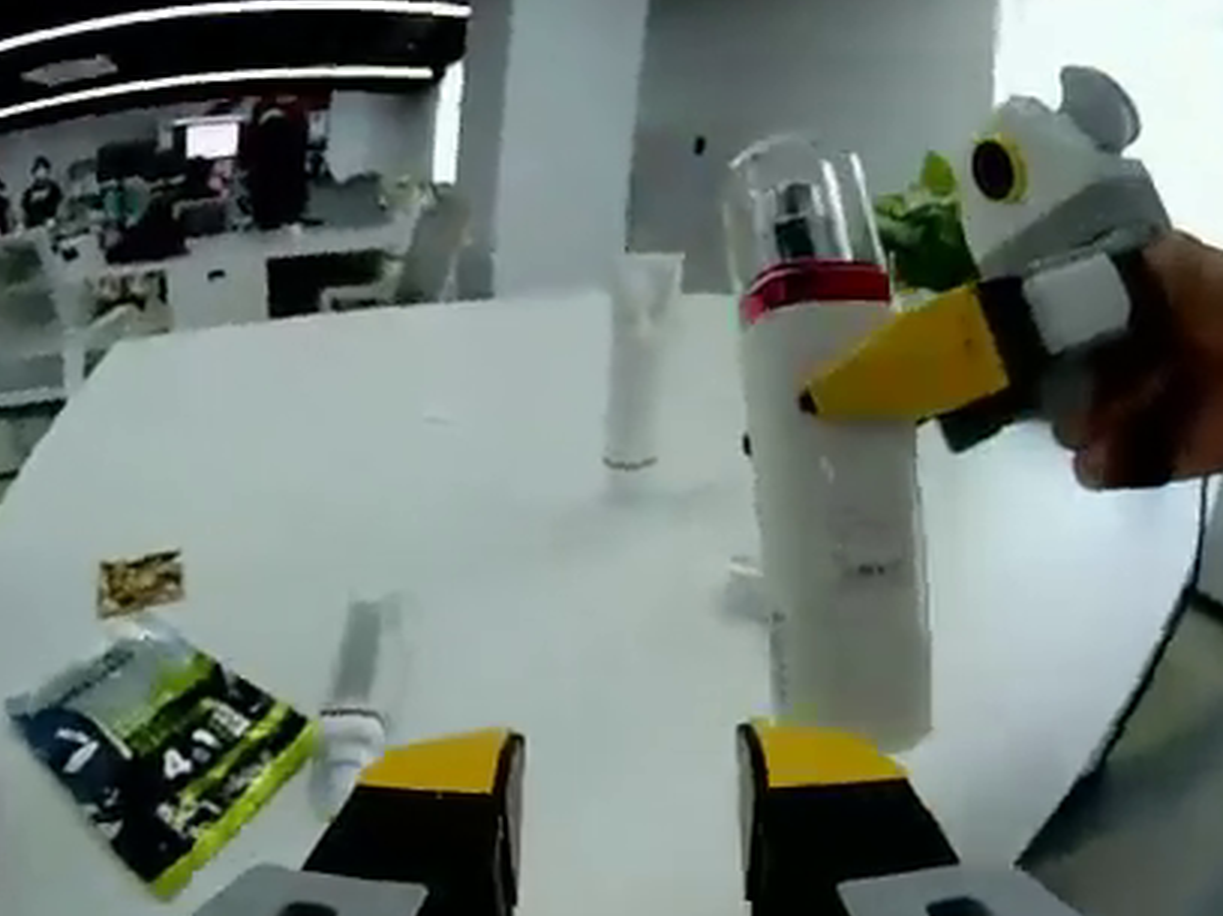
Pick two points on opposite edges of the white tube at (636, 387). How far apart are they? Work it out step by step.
Physical size ≈ 15.7 cm
Edge pixels: (628, 470), (650, 252)
Apparent size = √((650 - 628)² + (470 - 252)²) = 219 px
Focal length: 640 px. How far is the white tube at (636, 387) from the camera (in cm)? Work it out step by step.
Distance = focal length · physical size / apparent size = 640 · 15.7 / 219 = 45.9 cm
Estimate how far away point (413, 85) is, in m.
4.756
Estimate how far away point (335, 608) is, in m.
0.328
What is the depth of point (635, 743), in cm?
26.8
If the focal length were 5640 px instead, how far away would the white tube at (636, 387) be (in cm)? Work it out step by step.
Distance = focal length · physical size / apparent size = 5640 · 15.7 / 219 = 404.3 cm
